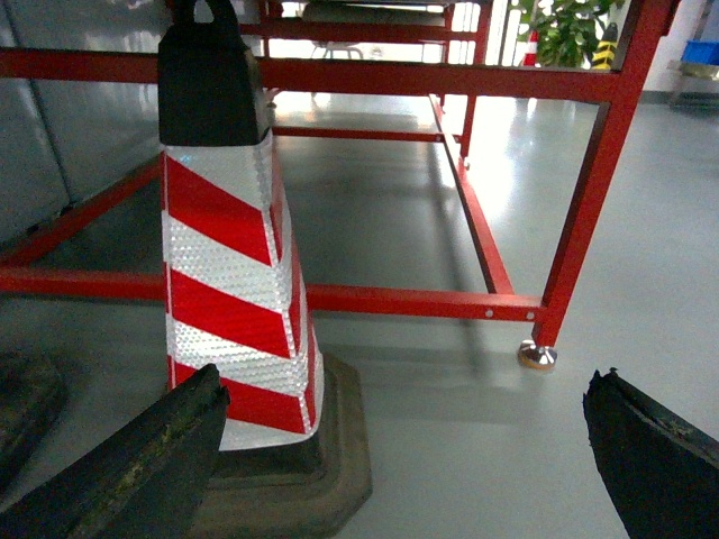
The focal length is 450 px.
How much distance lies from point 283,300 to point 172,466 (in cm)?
47.2

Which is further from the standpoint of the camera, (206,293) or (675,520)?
(206,293)

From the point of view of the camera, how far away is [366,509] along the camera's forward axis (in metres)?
0.66

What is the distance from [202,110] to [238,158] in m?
0.06

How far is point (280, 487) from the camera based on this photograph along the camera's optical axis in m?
0.65

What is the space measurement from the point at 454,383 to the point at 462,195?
74.0cm

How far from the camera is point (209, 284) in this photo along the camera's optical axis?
1.711ft

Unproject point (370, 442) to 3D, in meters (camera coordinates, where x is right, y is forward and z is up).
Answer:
(0.005, 0.764, -0.280)

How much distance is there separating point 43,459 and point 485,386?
2.547ft

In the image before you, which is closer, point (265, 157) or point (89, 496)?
point (89, 496)

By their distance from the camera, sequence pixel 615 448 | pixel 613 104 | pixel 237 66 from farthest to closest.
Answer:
pixel 613 104 > pixel 237 66 > pixel 615 448

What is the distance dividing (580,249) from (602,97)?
26.4cm

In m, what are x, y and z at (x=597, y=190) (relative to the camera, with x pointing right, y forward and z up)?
(0.377, 0.735, 0.146)

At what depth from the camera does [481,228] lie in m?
1.19

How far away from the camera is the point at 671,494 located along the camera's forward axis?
0.250ft

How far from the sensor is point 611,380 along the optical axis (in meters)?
0.09

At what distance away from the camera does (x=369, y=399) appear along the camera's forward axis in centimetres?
85.2

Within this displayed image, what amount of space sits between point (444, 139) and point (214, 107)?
5.819ft

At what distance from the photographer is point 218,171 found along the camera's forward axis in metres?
0.47

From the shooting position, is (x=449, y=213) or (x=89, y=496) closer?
(x=89, y=496)

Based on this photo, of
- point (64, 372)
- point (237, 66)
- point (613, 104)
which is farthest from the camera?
point (64, 372)

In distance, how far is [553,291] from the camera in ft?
2.80

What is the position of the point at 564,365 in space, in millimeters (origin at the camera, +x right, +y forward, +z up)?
(415, 943, -183)
